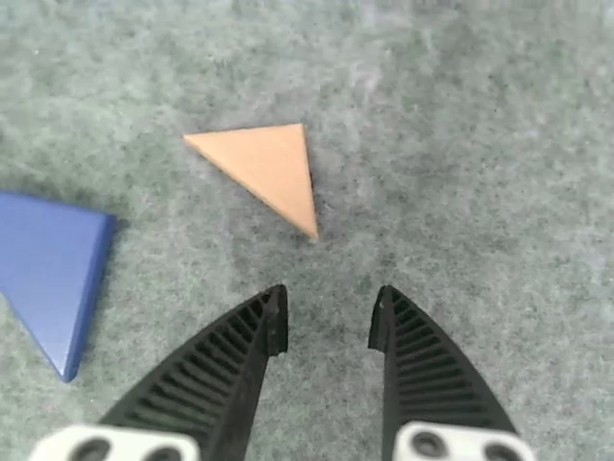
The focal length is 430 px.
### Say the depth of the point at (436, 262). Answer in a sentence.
The distance from the camera to the point at (436, 262) is 14.0 cm.

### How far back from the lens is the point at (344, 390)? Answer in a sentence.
The point at (344, 390) sits 13.6 cm from the camera.

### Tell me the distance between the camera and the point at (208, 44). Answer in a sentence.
The depth of the point at (208, 44) is 13.2 cm.

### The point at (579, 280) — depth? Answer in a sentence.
The point at (579, 280) lies at roughly 14.6 cm from the camera.

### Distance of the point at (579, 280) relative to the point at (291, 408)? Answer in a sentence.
The real-world distance between the point at (291, 408) and the point at (579, 280) is approximately 10.4 cm.

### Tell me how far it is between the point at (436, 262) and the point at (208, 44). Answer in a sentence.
The direct distance between the point at (436, 262) and the point at (208, 44) works out to 9.8 cm.

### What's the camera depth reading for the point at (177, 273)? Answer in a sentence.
Measured from the camera, the point at (177, 273) is 13.0 cm away.

